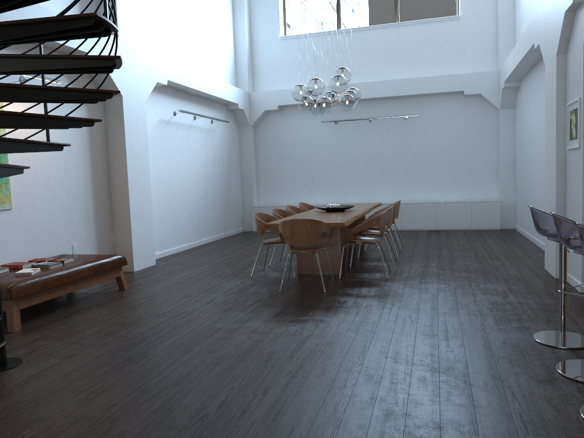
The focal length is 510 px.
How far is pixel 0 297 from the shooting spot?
3678 mm

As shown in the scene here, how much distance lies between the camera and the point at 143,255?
7665 mm

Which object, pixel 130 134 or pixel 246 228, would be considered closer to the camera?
pixel 130 134

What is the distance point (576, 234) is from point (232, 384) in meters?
2.28

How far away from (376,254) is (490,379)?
506 cm

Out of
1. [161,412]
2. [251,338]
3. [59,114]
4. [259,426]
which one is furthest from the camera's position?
[59,114]

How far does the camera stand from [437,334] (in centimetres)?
404

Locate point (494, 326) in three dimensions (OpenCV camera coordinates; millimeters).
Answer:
(1677, 889, 4183)

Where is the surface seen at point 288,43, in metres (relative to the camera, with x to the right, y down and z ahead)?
(-0.09, -4.18, 12.06)

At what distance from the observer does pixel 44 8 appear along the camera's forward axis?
578 centimetres

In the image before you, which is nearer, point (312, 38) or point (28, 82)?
point (28, 82)

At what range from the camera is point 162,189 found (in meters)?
8.82

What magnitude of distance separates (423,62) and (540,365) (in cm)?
921

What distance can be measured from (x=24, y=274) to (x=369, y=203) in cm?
594

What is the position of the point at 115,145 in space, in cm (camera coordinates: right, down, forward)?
(-255, -106, 732)

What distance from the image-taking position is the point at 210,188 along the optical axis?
35.1 feet

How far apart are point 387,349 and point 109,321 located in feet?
8.67

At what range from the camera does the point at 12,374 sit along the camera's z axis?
11.6ft

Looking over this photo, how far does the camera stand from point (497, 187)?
36.4 ft

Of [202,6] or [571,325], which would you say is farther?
[202,6]

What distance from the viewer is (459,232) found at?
10.6m

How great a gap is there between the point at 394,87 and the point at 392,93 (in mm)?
143

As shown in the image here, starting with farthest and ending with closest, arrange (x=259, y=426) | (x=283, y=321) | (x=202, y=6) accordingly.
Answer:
1. (x=202, y=6)
2. (x=283, y=321)
3. (x=259, y=426)
